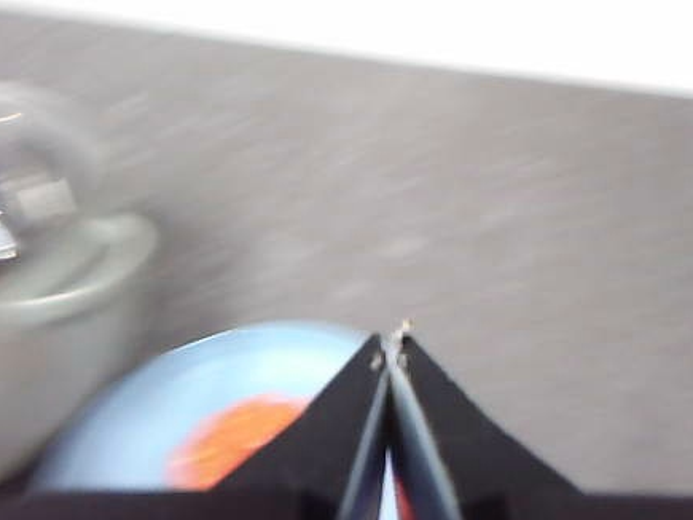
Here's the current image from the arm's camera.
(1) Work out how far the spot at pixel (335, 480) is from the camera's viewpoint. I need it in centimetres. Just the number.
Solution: 8.2
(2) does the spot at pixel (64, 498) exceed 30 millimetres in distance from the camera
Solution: Yes.
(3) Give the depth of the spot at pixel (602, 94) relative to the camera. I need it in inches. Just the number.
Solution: 27.7
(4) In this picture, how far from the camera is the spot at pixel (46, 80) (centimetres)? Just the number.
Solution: 76.5
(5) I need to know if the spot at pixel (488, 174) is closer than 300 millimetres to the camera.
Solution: No.
